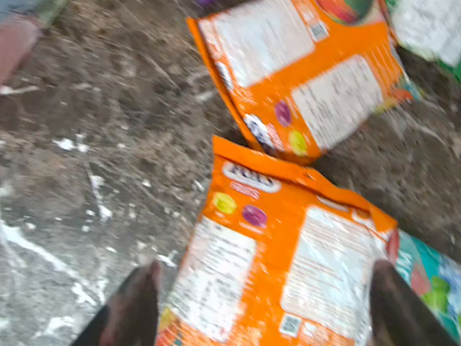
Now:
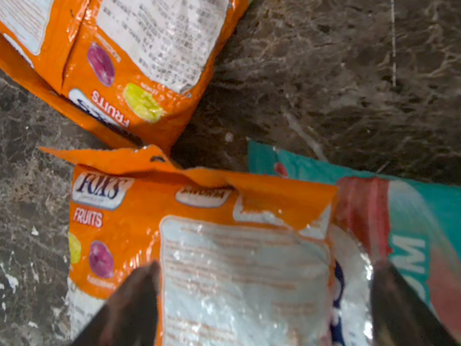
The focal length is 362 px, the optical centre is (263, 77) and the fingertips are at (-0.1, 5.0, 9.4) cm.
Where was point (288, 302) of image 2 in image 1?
[366, 262]
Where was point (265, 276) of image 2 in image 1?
[359, 248]
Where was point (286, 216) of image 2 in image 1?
[375, 225]
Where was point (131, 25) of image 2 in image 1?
[312, 105]
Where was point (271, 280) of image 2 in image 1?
[362, 250]
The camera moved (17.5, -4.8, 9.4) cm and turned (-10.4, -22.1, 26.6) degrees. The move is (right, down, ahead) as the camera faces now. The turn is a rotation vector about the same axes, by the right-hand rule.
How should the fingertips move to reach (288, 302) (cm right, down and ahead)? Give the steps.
Match in image 1: (366, 262)
Lens distortion: small
With the camera's turn undone = (366, 262) rotated by (10.4, 22.1, -26.6) degrees = (605, 111)
Parallax in x = 605 − 288 = 317 px
Pixels from centre = 605 − 263 = 342 px
Depth = (focal length × move right − pixels from centre × move ahead) / parallax = (362 × 17.5 − 342 × 9.4) / 317 = (6335 − 3214.8) / 317 = 3120.2 / 317 = 9.8 cm
Right of the camera ≈ 0.7 cm
Down from the camera ≈ 5.7 cm
Offset = (right, down, depth) − fingertips = (0.7, 5.7, 9.8) − (-0.1, 5.0, 9.4) = (0.8, 0.7, 0.4) cm
Between the fingers? yes
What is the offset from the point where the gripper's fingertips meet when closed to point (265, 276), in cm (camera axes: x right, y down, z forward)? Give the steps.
Match in image 1: (359, 248)
Lens distortion: small
With the camera's turn undone = (359, 248) rotated by (10.4, 22.1, -26.6) degrees = (588, 100)
Parallax in x = 588 − 265 = 323 px
Pixels from centre = 588 − 263 = 325 px
Depth = (focal length × move right − pixels from centre × move ahead) / parallax = (362 × 17.5 − 325 × 9.4) / 323 = (6335 − 3055) / 323 = 3280 / 323 = 10.2 cm
Right of the camera ≈ 0.1 cm
Down from the camera ≈ 5.3 cm
Offset = (right, down, depth) − fingertips = (0.1, 5.3, 10.2) − (-0.1, 5.0, 9.4) = (0.2, 0.3, 0.8) cm
Between the fingers? maybe
